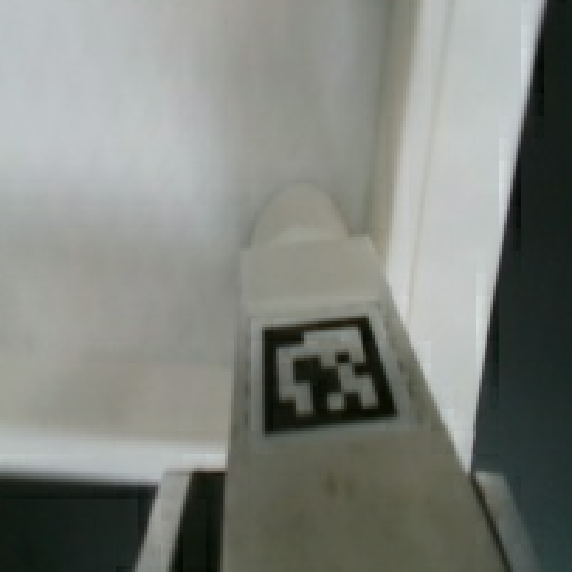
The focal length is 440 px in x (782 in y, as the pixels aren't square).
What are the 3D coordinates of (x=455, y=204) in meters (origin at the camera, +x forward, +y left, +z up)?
(0.106, -0.041, 0.011)

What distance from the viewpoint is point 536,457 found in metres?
0.153

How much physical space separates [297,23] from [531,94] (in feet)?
0.228

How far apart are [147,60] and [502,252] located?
0.110 metres

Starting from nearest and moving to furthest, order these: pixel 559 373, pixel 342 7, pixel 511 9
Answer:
pixel 511 9
pixel 342 7
pixel 559 373

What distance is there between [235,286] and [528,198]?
91 mm

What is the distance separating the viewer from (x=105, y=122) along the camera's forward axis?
0.126 meters

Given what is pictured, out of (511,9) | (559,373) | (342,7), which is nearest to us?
(511,9)

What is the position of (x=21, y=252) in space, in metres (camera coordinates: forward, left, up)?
(0.132, 0.077, 0.006)

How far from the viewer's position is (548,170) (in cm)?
13.3

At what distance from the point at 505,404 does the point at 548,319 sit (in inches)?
0.81

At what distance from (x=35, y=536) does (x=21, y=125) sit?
79mm

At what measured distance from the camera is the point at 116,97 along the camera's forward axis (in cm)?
12.4

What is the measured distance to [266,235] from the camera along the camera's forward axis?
0.128 metres

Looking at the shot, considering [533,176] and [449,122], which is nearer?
[449,122]

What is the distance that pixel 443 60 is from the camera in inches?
3.91

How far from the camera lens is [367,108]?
12.6 centimetres

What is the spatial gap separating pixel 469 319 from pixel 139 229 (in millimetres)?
93

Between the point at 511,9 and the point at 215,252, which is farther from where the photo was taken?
the point at 215,252

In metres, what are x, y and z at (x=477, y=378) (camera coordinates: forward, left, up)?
(0.117, -0.051, -0.014)

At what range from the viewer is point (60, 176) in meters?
0.128

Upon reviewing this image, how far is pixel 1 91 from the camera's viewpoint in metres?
0.123
